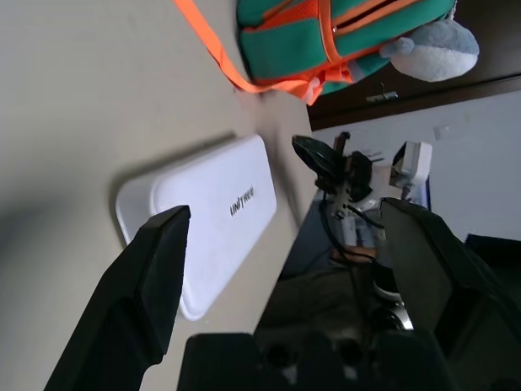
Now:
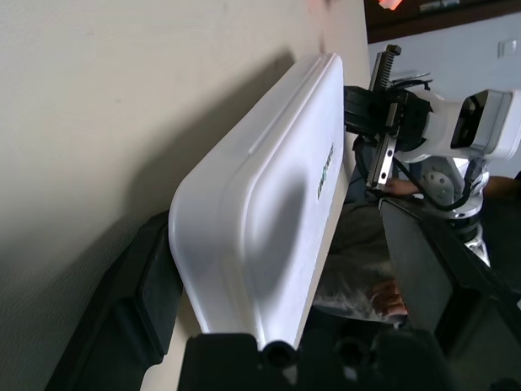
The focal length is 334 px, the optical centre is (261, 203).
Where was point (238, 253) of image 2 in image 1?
hidden
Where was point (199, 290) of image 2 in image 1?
hidden
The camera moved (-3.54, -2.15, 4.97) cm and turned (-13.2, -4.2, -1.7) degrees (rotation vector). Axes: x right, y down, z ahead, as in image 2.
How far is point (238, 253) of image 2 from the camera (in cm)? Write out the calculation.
In image 1: hidden, so can't triangulate
Depth ≈ 9.4 cm
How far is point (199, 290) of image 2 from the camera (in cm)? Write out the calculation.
In image 1: hidden, so can't triangulate
Depth ≈ 10.7 cm
